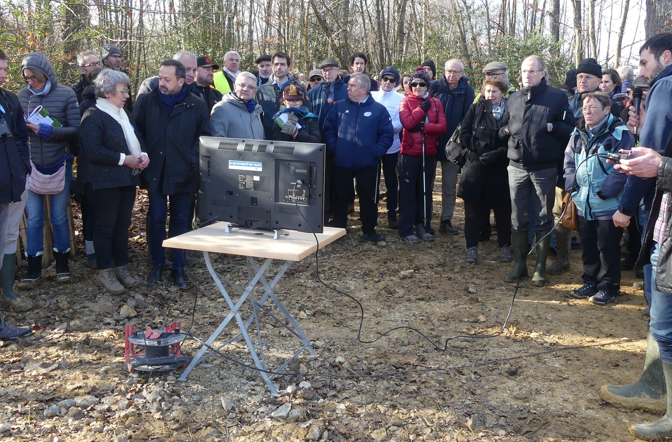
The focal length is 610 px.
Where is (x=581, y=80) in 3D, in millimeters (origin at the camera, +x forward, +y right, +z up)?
(6194, 2515, 1432)

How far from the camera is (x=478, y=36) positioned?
15.5 m

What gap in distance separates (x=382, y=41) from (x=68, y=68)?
28.5 ft

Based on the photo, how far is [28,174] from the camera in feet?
15.8

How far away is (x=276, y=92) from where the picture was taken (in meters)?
7.33

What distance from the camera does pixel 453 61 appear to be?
747 cm

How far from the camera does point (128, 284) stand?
5.70m

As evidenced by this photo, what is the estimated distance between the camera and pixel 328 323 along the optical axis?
514 cm

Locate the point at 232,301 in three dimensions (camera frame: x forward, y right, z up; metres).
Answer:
(4.10, -0.70, -0.54)

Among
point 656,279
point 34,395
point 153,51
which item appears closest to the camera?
point 656,279

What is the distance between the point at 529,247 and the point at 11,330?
514 cm

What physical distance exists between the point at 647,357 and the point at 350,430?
1916 mm

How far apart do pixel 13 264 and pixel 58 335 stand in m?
0.90

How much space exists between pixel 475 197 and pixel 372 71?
9.26 metres

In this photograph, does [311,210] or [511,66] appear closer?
[311,210]

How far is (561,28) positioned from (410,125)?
11.5 m

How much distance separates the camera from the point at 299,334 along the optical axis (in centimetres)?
445

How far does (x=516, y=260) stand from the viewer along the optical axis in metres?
6.14

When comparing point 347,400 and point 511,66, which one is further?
point 511,66

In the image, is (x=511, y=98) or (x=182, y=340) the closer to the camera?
(x=182, y=340)

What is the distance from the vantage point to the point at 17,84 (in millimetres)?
7410

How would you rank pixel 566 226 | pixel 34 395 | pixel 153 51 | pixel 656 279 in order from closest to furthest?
pixel 656 279
pixel 34 395
pixel 566 226
pixel 153 51

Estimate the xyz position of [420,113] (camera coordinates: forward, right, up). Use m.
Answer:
(7.18, 1.00, 1.27)
